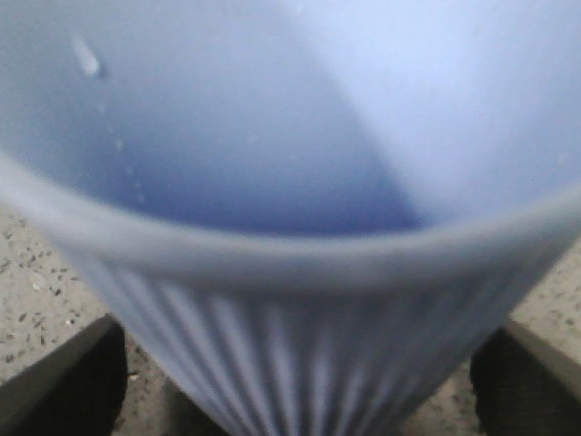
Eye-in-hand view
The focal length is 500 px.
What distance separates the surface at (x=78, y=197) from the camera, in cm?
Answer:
9.5
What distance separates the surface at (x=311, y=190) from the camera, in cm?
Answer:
12.5
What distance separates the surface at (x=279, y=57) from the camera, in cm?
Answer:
10.7
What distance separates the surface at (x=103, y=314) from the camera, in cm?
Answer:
15.5
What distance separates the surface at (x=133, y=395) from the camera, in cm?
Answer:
13.9
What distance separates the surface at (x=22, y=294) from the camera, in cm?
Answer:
16.0
